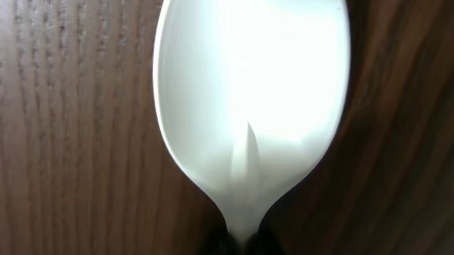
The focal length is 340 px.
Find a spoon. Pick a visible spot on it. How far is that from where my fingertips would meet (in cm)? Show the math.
Where the fingertips would meet: at (234, 245), depth ≈ 9.5 cm
Spoon: at (253, 43), depth ≈ 7.3 cm
Ahead = object depth - fingertip depth = 7.3 - 9.5 = -2.2 cm
Right of the fingertips ≈ 0.4 cm
Down from the fingertips ≈ -5.1 cm
Distance = √(ahead² + right² + down²) = √((-2.2)² + 0.4² + (-5.1)²) = 5.6 cm
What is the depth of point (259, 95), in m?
0.08
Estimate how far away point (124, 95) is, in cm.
7.9
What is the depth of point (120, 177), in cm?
8.9
